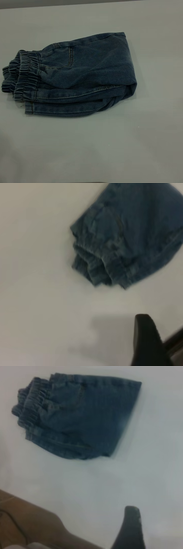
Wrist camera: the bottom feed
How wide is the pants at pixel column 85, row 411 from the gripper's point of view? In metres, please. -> Approximately 0.218 m.
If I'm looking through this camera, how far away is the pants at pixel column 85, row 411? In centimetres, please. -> Its depth is about 57.3 cm.
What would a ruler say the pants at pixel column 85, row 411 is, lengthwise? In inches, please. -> Looks like 12.1 in.
